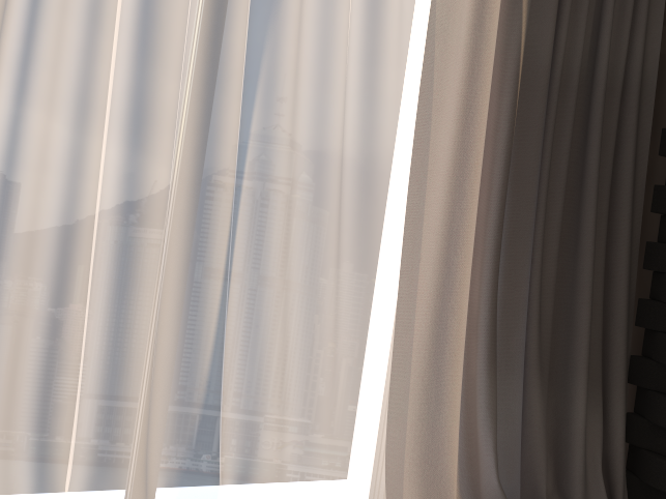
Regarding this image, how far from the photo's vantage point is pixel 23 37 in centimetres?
220

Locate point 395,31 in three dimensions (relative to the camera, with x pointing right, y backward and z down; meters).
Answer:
(0.19, -2.68, -0.65)

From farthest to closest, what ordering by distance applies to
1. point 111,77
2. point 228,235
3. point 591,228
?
point 591,228 > point 228,235 > point 111,77

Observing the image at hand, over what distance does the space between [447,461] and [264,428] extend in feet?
1.99

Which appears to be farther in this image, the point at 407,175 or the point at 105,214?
the point at 407,175

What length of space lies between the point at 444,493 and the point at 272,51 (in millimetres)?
1437

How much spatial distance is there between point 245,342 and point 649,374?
1415mm

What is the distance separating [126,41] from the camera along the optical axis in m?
2.35

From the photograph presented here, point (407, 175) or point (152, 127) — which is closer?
point (152, 127)

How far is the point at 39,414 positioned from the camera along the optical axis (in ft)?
7.53

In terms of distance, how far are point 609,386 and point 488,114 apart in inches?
40.5

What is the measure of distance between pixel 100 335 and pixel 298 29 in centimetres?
99

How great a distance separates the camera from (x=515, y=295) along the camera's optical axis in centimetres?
292

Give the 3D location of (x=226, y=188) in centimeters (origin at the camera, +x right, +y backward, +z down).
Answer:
(-28, -243, -16)

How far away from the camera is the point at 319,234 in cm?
263

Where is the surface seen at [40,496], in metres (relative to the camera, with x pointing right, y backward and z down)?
(-0.72, -2.32, 0.61)

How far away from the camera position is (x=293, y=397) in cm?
269

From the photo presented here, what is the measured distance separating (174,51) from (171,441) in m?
1.05

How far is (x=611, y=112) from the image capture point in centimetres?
312

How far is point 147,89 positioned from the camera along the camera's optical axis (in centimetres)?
231

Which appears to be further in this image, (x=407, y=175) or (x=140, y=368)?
(x=407, y=175)

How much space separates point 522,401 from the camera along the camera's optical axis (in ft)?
9.76

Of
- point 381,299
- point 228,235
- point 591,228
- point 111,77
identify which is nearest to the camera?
point 111,77
